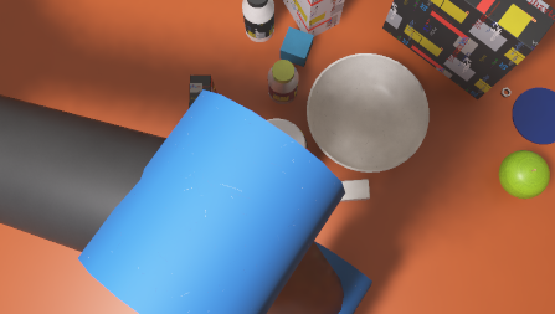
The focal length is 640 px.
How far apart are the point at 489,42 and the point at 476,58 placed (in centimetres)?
6.0

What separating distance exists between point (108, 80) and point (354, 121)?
36.7 cm

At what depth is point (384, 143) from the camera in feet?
3.056

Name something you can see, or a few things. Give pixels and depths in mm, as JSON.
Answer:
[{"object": "box", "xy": [466, 15], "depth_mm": 772}, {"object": "coaster", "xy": [540, 116], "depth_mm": 939}, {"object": "bottle", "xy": [258, 14], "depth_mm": 871}, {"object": "bowl", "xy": [368, 112], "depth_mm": 941}]

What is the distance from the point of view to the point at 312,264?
424 millimetres

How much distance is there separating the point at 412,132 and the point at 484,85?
12.0 centimetres

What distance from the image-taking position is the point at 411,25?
893 mm

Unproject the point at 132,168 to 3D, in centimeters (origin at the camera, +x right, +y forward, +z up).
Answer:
(-6.8, 30.6, -0.5)

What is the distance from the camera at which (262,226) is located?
282 mm

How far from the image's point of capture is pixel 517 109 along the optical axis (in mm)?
941

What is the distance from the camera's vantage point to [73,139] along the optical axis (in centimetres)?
32.5

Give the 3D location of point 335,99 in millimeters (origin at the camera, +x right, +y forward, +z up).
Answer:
(86, 942, 84)

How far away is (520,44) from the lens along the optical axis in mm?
741

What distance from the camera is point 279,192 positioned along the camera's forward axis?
0.284m
